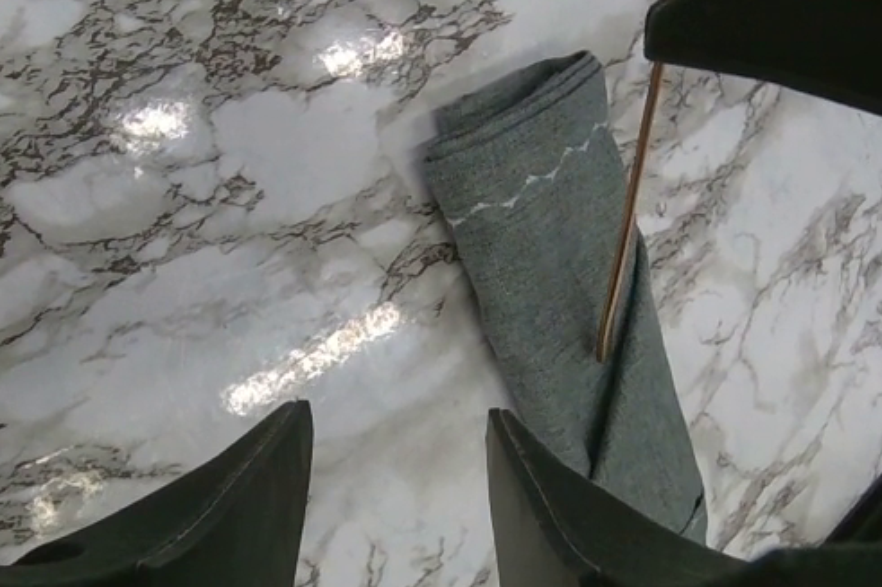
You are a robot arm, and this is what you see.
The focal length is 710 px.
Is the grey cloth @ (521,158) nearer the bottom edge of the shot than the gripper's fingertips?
no
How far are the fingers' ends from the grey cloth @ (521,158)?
~126 mm
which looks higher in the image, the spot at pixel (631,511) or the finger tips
the finger tips
